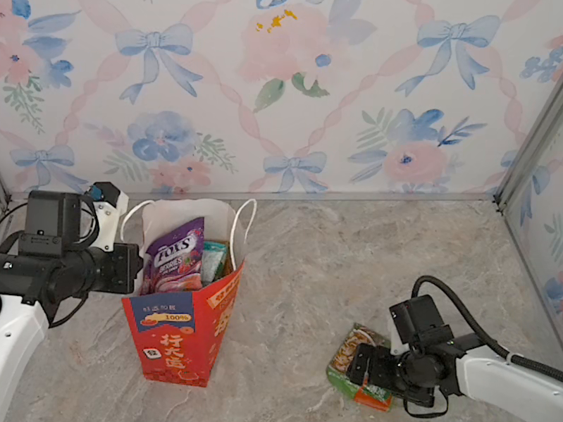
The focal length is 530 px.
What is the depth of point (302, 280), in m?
1.089
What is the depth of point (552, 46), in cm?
98.2
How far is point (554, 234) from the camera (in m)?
1.094
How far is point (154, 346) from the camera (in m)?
0.847
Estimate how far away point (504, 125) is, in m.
1.120
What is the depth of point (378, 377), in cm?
82.8
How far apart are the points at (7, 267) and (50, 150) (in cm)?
69.5
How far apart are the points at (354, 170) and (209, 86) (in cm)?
39.3
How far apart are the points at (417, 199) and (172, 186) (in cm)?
57.9
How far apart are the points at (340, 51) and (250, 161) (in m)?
0.310
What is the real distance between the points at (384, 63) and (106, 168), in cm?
63.8
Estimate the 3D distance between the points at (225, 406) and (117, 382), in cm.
19.9
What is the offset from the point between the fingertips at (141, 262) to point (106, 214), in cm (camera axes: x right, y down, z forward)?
-3.3, -6.6, -8.6
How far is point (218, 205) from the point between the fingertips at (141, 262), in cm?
16.2
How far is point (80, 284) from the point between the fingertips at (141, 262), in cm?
16.4
